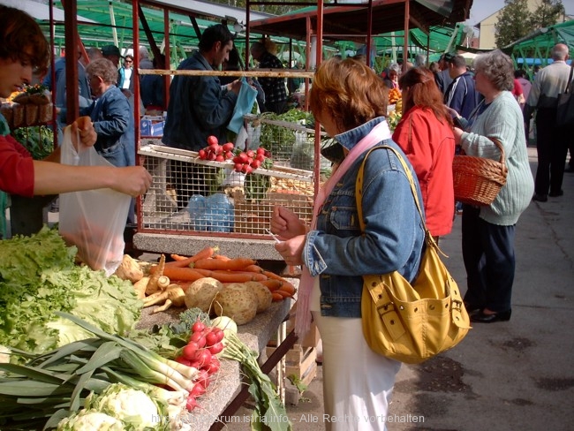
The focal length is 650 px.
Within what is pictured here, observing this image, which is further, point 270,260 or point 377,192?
point 270,260

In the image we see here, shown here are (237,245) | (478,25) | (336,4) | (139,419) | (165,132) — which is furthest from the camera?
(478,25)

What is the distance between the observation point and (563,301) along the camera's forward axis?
627cm

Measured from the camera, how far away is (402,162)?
2.40 metres

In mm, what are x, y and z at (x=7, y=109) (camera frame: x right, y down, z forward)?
(-2680, -1020, 6258)

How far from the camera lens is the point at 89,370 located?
1842 millimetres

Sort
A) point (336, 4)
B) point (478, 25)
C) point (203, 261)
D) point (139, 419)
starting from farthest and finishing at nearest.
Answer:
point (478, 25)
point (336, 4)
point (203, 261)
point (139, 419)

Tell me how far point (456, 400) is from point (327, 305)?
87.0 inches

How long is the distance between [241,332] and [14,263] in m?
1.01

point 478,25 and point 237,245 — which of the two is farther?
point 478,25

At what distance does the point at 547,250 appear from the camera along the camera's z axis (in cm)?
826

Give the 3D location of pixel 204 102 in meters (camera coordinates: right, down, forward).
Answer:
(-0.65, -0.90, 5.15)

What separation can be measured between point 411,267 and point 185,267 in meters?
1.58

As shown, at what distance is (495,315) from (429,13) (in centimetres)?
558

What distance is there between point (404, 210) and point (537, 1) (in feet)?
222

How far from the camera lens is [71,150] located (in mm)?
2781

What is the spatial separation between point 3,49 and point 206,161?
2251 mm

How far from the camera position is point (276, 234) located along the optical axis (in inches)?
116

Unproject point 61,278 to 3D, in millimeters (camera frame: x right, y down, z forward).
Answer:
(-798, 223, 2309)

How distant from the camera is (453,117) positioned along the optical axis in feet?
22.2

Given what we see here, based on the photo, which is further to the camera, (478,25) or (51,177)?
(478,25)

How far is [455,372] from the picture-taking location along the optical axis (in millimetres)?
4738

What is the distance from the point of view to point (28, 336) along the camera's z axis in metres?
2.15
